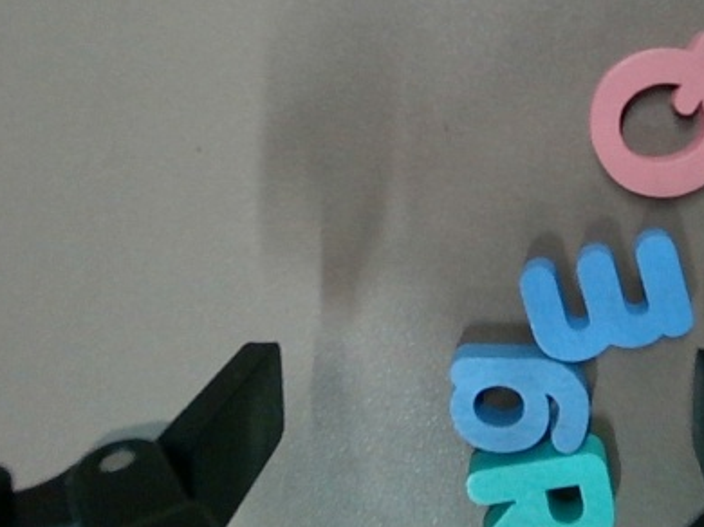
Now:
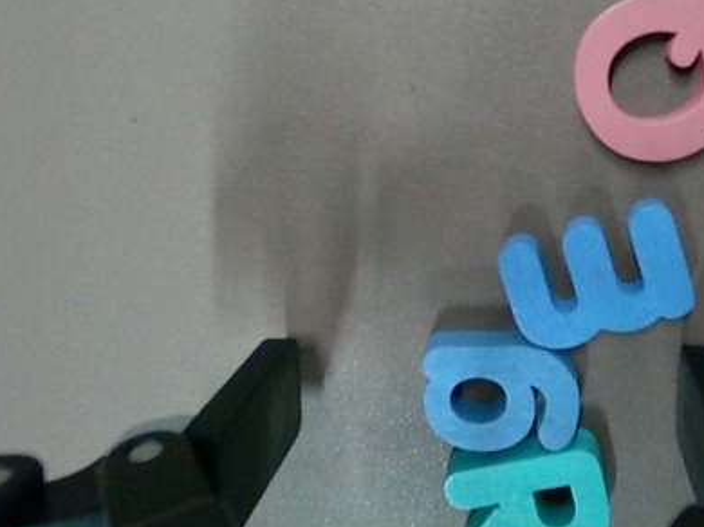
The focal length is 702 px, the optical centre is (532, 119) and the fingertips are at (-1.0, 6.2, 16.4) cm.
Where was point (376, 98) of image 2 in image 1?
[413, 135]
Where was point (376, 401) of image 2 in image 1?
[406, 405]
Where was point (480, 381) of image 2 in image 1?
[500, 389]
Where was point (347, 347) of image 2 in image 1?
[381, 356]
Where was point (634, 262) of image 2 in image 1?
[640, 286]
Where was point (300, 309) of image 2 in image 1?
[338, 321]
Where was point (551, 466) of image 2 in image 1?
[562, 467]
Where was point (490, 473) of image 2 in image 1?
[507, 472]
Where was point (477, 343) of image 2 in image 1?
[499, 355]
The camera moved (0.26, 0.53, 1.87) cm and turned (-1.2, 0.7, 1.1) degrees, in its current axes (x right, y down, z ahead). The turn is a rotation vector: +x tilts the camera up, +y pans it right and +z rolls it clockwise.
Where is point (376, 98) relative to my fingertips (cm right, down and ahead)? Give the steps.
In image 1: (413, 135)
Lens distortion: small
Without the rotation = (413, 135) rotated by (1.2, -0.7, -1.1) degrees = (404, 123)
Disparity in x = 404 - 376 = 28 px
Pixels from centre = 404 - 532 = -128 px
Depth = (focal length · move right - pixels from centre · move ahead) / disparity = (702 · 0.26 - (-128) · 1.87) / 28 = (182.52 - (-239.36)) / 28 = 421.88 / 28 = 15.1 cm
Right of the camera = (x - centre x) · depth / focal length = (376 - 532) · 15.1 / 702 = -3.4 cm
Down from the camera = (y - centre y) · depth / focal length = (98 - 119) · 15.1 / 702 = -0.5 cm
From the fingertips = (right, down, depth) - fingertips = (-3.4, -0.5, 15.1) - (-1.0, 6.2, 16.4) = (-2.4, -6.7, -1.3) cm
Between the fingers? no
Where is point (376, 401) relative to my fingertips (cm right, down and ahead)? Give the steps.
In image 1: (406, 405)
Lens distortion: small
Without the rotation = (406, 405) rotated by (1.2, -0.7, -1.1) degrees = (404, 391)
Disparity in x = 404 - 376 = 28 px
Pixels from centre = 404 - 532 = -128 px
Depth = (focal length · move right - pixels from centre · move ahead) / disparity = (702 · 0.26 - (-128) · 1.87) / 28 = (182.52 - (-239.36)) / 28 = 421.88 / 28 = 15.1 cm
Right of the camera = (x - centre x) · depth / focal length = (376 - 532) · 15.1 / 702 = -3.4 cm
Down from the camera = (y - centre y) · depth / focal length = (401 - 119) · 15.1 / 702 = 6.1 cm
From the fingertips = (right, down, depth) - fingertips = (-3.4, 6.1, 15.1) - (-1.0, 6.2, 16.4) = (-2.4, -0.1, -1.3) cm
Between the fingers? maybe
